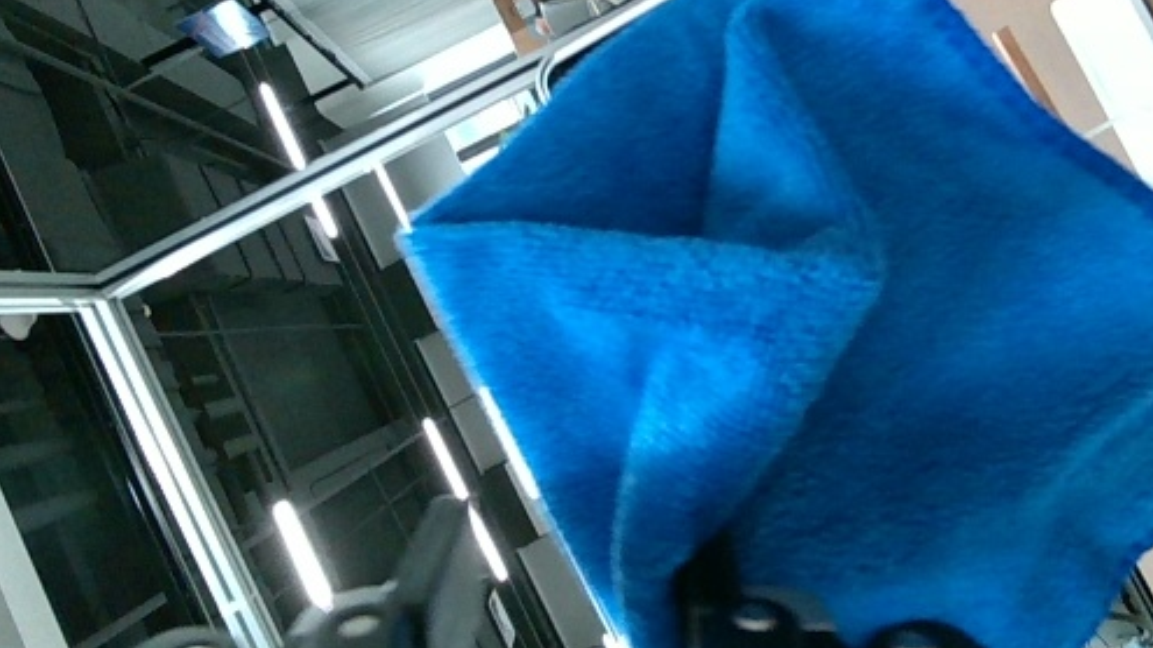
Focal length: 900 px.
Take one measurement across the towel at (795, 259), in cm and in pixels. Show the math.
Physical size ≈ 12.9 cm
Edges: (627, 28), (1077, 646)
Apparent size = √((1077 − 627)² + (646 − 28)²) = 764 px
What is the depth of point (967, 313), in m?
0.149
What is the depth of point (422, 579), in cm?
13.1
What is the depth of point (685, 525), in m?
0.133
